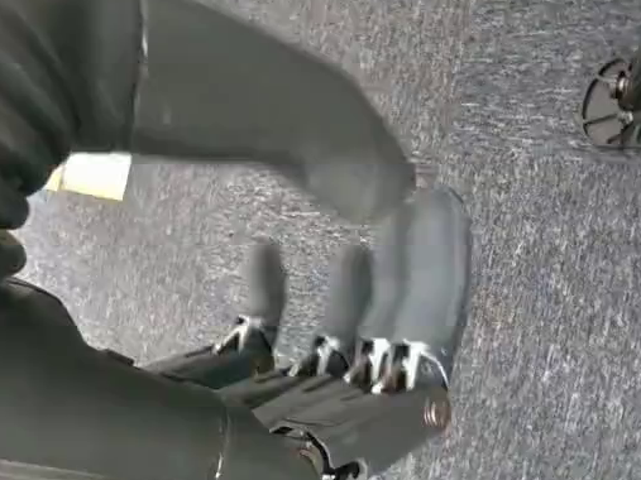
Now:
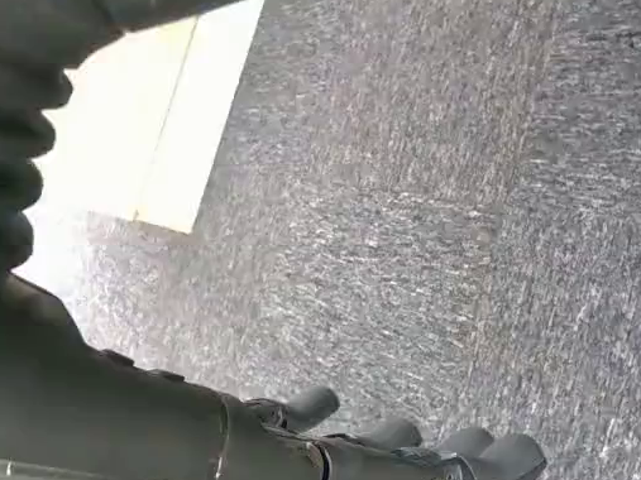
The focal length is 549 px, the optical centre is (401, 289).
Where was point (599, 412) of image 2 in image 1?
[539, 340]
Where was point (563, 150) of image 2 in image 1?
[492, 93]
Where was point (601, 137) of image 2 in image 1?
[528, 77]
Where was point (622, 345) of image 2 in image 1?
[557, 276]
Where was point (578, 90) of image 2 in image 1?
[504, 31]
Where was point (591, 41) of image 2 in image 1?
out of view
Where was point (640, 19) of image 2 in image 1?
out of view
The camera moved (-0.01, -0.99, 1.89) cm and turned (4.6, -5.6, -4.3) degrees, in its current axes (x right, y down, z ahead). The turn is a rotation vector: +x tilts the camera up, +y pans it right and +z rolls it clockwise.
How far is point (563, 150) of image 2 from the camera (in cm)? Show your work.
Same point in image 1: (492, 93)
Lens distortion: small
With the camera's turn undone = (492, 93) rotated by (-4.6, 5.6, 4.3) degrees = (558, 147)
Disparity in x = 558 - 563 = -5 px, too small to triangulate
Depth ≈ 65.1 cm
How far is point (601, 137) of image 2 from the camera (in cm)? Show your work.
Same point in image 1: (528, 77)
Lens distortion: small
With the camera's turn undone = (528, 77) rotated by (-4.6, 5.6, 4.3) degrees = (596, 133)
Disparity in x = 596 - 601 = -5 px, too small to triangulate
Depth ≈ 62.2 cm
